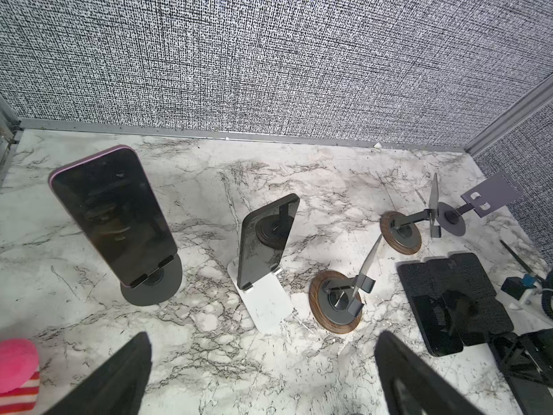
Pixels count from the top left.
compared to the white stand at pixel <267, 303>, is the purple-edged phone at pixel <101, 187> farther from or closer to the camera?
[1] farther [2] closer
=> 2
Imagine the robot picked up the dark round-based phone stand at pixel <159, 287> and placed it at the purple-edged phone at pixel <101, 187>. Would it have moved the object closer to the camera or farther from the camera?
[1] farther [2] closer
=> 2
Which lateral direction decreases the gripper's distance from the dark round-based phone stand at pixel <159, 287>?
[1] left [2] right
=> 1
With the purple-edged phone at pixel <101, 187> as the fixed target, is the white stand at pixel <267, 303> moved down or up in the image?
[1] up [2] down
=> 1
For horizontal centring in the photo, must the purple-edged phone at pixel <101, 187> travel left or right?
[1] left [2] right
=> 2
